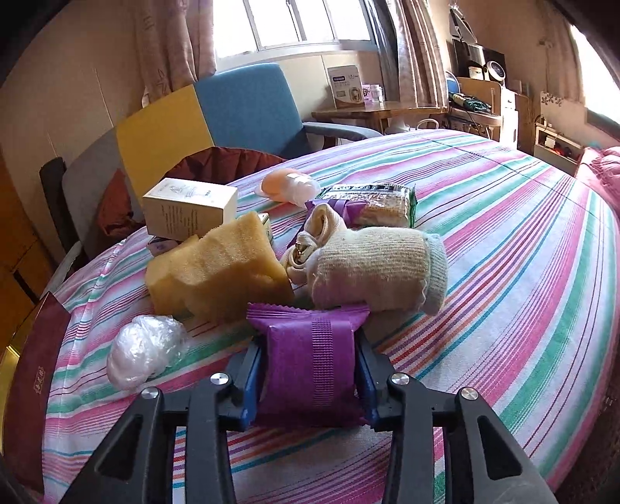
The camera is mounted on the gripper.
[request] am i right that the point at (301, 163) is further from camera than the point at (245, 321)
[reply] Yes.
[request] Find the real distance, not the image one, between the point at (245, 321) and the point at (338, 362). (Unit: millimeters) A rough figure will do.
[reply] 87
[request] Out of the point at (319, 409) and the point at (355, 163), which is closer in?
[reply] point at (319, 409)
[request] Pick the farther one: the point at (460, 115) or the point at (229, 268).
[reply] point at (460, 115)
